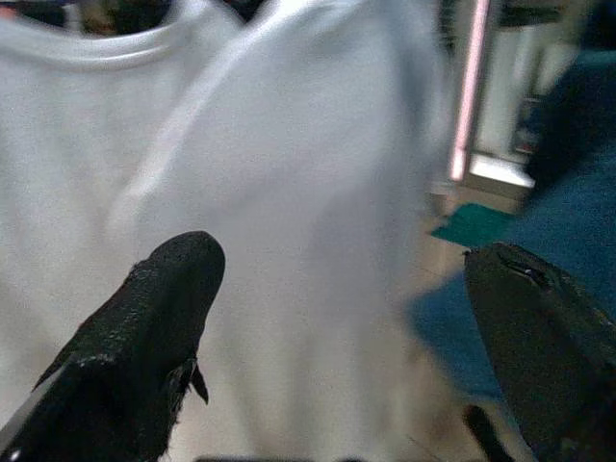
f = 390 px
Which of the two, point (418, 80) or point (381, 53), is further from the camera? Farther: point (418, 80)
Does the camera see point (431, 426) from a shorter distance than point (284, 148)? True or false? false
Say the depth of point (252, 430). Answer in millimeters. Close to 300mm.
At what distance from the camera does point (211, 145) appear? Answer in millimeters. Approximately 205mm.
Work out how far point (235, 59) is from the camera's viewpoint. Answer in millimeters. The camera is 206mm from point (235, 59).
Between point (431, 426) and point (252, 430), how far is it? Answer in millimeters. My estimate is 671mm.
